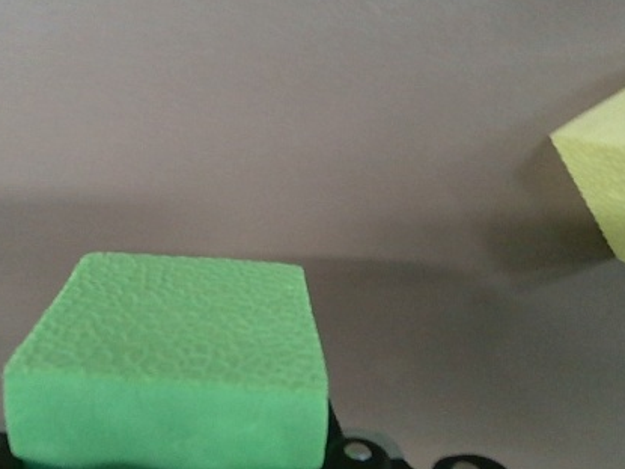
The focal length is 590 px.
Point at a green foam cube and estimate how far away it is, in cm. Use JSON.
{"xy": [176, 365], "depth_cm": 10.7}
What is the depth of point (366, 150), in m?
0.222
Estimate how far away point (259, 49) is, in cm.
21.7
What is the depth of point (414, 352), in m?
0.238
